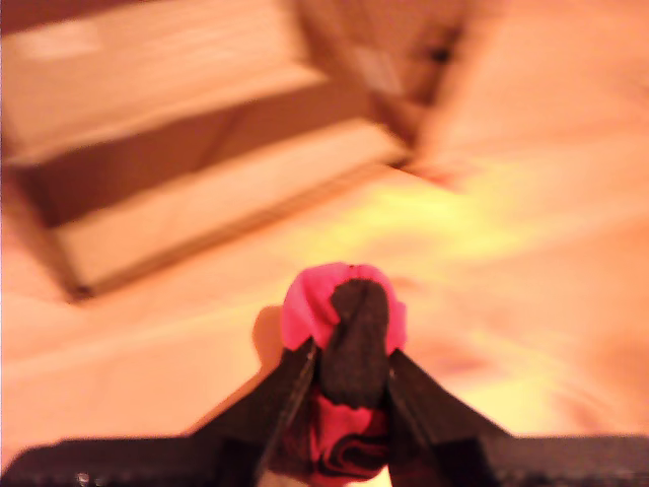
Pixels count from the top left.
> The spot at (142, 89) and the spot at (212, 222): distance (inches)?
Looks like 2.6in.
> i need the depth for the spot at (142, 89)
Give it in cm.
About 19.3cm from the camera.
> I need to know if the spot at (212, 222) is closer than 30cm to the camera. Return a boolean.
True
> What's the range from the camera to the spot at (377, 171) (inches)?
Around 8.0in.
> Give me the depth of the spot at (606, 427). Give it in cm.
The camera is 15.9cm from the spot at (606, 427).
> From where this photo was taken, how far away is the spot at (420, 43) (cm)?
About 24.5cm from the camera.
